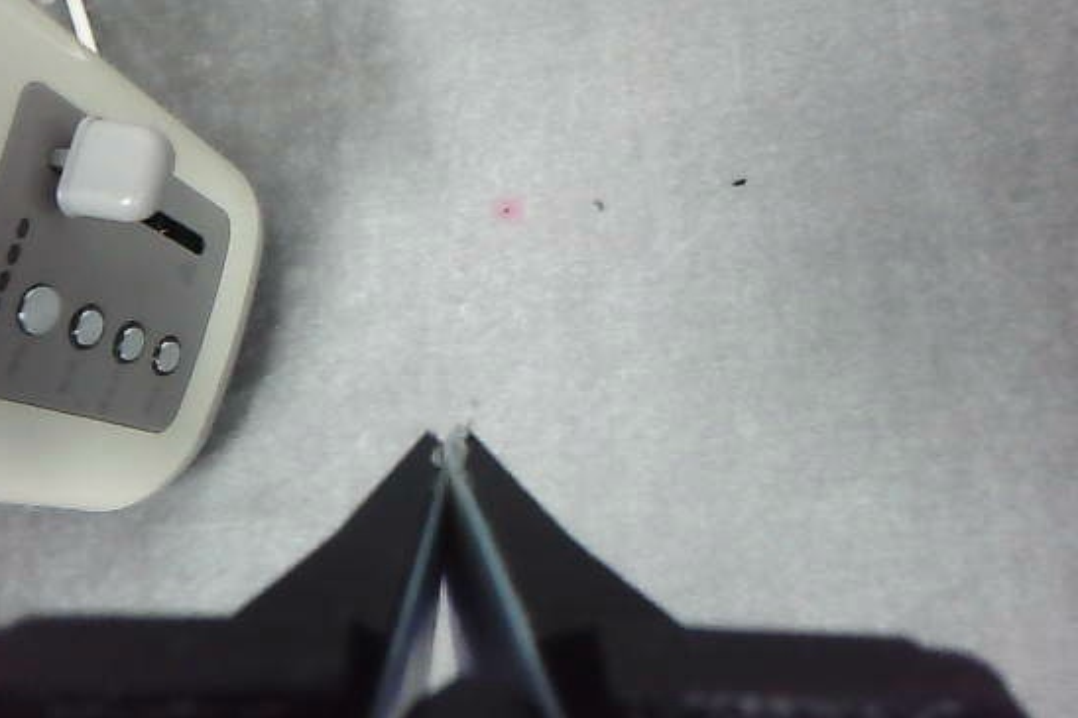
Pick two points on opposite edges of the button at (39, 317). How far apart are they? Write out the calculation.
Real span: about 1.4 cm
Edges: (39, 286), (39, 335)
Span in the image = 335 - 286 = 49 px
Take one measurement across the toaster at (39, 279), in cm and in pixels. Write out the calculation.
Real span: about 14.9 cm
Edges: (38, 502), (41, 14)
Span in the image = sqrt((41 - 38)^2 + (502 - 14)^2) = 488 px
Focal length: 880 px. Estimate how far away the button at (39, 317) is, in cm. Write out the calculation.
Depth = focal length * real span / span in the image = 880 * 1.4 / 49 = 25.1 cm
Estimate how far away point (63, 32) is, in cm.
26.2
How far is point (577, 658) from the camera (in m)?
0.06
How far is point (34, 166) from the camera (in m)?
0.24
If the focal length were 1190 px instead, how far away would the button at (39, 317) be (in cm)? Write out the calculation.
Depth = focal length * real span / span in the image = 1190 * 1.4 / 49 = 34.0 cm
